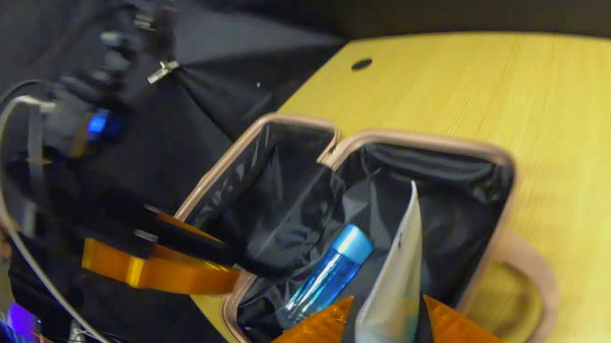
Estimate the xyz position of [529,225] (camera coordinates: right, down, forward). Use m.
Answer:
(0.249, 0.073, 0.262)

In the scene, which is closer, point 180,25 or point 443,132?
point 443,132

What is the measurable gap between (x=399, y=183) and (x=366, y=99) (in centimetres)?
29.1

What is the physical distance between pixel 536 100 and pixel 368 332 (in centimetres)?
45.5

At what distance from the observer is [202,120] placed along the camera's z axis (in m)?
0.847

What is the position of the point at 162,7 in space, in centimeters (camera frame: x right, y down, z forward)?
(-45.3, -51.2, 66.1)

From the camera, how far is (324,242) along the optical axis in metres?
0.352

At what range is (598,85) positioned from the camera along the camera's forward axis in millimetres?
269

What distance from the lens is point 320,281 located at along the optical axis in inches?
11.94

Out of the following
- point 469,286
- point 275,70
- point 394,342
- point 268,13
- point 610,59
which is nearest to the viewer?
point 394,342

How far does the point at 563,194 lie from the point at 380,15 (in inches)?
22.09

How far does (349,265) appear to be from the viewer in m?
0.305

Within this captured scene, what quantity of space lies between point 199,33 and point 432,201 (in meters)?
0.792

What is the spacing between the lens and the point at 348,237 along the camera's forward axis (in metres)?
0.312

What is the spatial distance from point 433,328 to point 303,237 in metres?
0.255

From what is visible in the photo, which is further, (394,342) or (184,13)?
(184,13)

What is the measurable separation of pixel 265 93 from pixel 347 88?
1.021ft

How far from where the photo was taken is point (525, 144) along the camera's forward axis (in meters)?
0.318

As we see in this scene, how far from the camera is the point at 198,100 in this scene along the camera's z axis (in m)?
0.830

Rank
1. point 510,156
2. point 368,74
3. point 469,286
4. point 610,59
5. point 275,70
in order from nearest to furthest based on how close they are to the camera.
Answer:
point 469,286
point 510,156
point 610,59
point 368,74
point 275,70

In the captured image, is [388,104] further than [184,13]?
No

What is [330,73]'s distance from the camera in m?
0.741

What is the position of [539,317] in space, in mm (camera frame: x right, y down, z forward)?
(213, 168, 187)
